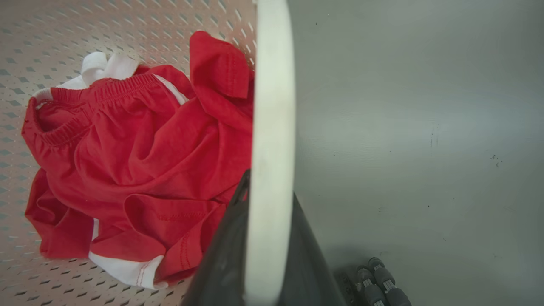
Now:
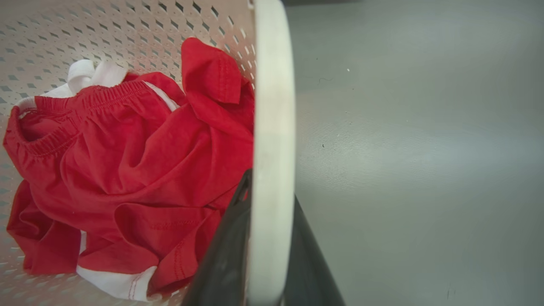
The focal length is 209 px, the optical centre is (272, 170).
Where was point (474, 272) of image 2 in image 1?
[425, 71]
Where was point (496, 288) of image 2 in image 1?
[440, 81]
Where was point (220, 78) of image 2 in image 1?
moved
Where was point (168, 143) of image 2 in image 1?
moved
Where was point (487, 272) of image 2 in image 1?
[434, 71]
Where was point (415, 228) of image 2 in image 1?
[389, 47]
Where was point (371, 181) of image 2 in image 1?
[362, 20]
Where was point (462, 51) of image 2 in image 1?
out of view
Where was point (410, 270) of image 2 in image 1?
[385, 73]
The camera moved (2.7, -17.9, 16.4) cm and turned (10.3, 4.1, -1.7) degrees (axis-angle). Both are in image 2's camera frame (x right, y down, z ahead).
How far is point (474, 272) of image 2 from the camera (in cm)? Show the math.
Same point in image 1: (425, 71)
Lens distortion: too large to triangulate
Depth ≈ 18.4 cm
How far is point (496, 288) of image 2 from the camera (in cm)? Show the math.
Same point in image 1: (440, 81)
Lens distortion: too large to triangulate
Depth ≈ 18.0 cm
